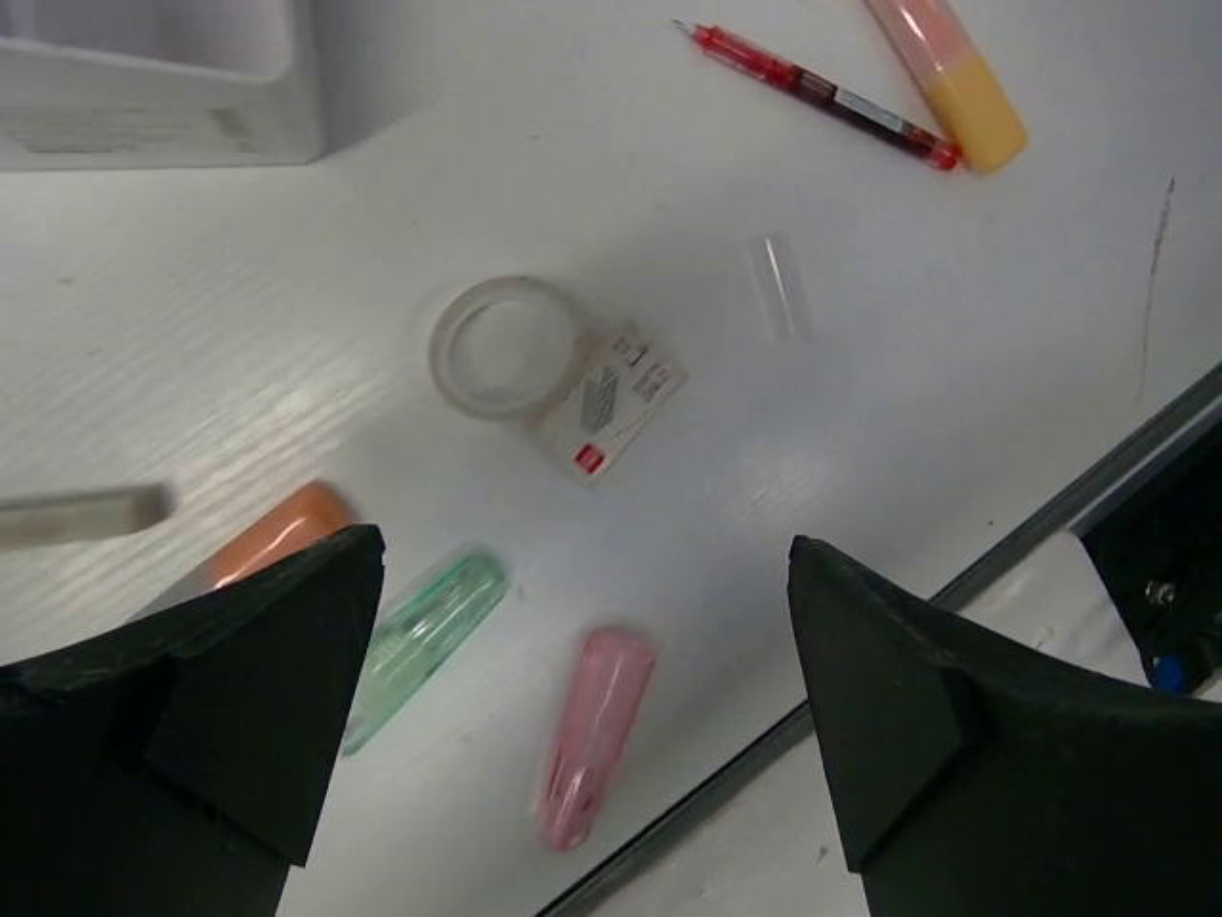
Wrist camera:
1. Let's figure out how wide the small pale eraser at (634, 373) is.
2.9 cm.
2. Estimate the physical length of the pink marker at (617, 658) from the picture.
8.6 cm.
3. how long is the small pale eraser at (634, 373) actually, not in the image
5.3 cm.
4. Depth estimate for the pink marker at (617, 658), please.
27.6 cm.
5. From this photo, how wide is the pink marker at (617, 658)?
2.4 cm.
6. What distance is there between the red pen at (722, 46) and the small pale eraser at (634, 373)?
12.3 cm.
